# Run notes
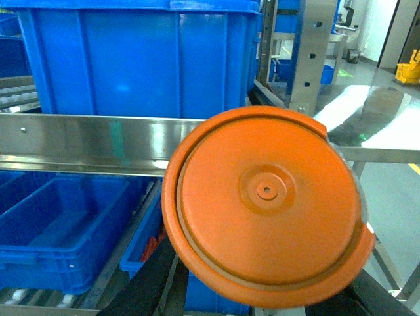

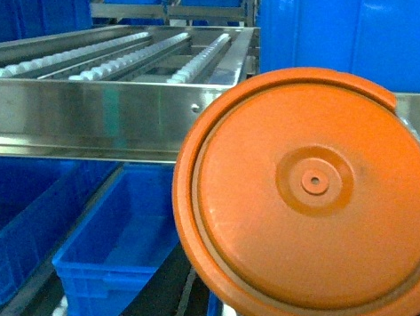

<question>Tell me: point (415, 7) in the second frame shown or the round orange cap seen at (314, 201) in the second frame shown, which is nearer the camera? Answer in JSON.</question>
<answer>{"value": "round orange cap seen at (314, 201) in the second frame shown"}</answer>
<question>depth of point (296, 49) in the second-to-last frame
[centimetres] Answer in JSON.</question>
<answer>{"value_cm": 48}</answer>
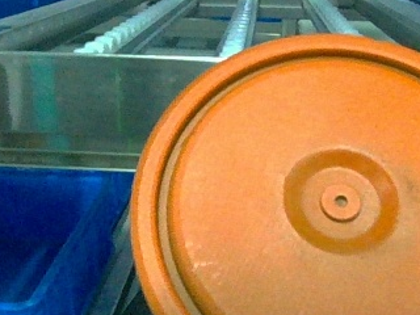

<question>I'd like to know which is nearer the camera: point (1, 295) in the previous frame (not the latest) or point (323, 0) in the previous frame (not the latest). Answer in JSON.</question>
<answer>{"value": "point (323, 0) in the previous frame (not the latest)"}</answer>
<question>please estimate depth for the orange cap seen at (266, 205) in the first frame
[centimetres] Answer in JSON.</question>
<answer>{"value_cm": 6}</answer>
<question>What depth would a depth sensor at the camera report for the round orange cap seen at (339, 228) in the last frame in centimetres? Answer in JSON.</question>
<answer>{"value_cm": 6}</answer>
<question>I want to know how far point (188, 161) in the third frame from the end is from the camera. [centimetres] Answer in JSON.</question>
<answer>{"value_cm": 7}</answer>
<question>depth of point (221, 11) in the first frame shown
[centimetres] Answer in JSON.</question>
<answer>{"value_cm": 33}</answer>
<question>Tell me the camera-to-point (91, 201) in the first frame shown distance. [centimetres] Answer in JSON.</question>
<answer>{"value_cm": 109}</answer>
